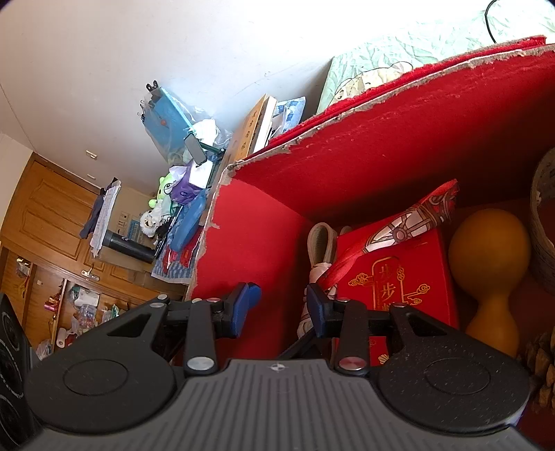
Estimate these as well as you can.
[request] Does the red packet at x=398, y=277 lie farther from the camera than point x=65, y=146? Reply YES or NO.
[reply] NO
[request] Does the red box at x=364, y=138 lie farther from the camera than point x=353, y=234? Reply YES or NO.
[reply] NO
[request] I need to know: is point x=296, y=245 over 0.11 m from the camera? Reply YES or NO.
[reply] YES
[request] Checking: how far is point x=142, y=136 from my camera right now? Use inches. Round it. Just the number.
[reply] 37
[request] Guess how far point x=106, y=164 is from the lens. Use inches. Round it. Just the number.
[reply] 55
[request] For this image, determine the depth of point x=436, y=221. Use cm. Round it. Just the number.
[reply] 14
